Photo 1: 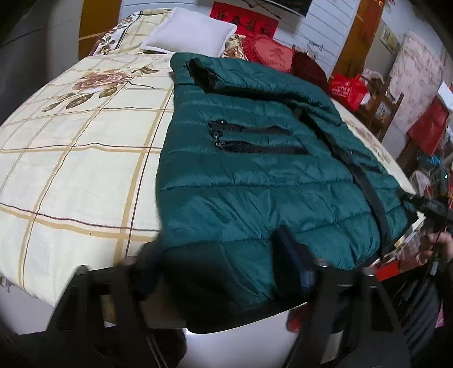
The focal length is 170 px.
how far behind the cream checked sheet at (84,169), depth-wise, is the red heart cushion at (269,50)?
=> Roughly 79.2 cm farther from the camera.
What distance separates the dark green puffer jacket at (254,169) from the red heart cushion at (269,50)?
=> Estimated: 125.4 cm.
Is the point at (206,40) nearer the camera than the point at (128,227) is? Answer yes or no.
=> no
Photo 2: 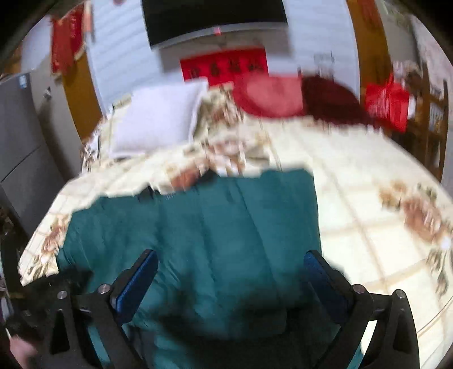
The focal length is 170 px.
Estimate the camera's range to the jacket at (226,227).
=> Estimated at 18.4 cm.
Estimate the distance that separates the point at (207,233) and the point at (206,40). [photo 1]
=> Estimated: 92.4 cm.
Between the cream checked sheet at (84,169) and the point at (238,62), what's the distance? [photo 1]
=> About 30.3 cm.
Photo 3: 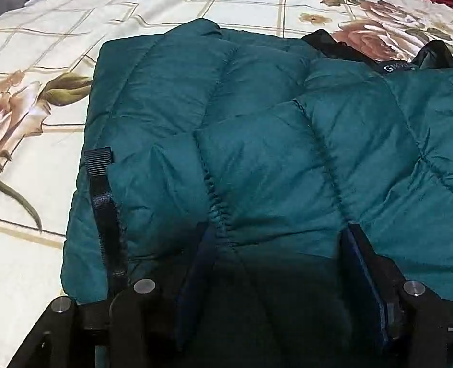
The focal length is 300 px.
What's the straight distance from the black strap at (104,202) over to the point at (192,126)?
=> That's roughly 5.4 cm.
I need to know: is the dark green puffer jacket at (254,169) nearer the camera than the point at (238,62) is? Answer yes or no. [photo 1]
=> yes
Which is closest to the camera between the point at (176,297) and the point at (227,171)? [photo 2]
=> The nearer one is the point at (176,297).
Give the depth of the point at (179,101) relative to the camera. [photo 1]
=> Roughly 22.9 cm.
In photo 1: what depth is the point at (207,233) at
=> Looks like 10.5 cm.
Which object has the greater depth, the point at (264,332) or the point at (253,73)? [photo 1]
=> I think the point at (253,73).
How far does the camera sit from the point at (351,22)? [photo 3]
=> Looks like 34.7 cm.
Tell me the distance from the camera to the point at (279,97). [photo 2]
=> I'd estimate 77.0 cm.
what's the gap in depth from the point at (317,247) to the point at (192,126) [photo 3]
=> Close to 2.7 cm.
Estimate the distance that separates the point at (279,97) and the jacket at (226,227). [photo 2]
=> Somewhere around 86.2 cm.
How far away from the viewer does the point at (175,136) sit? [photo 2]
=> Somewhere near 63.9 cm.
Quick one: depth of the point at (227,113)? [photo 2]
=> Looks like 82.8 cm.
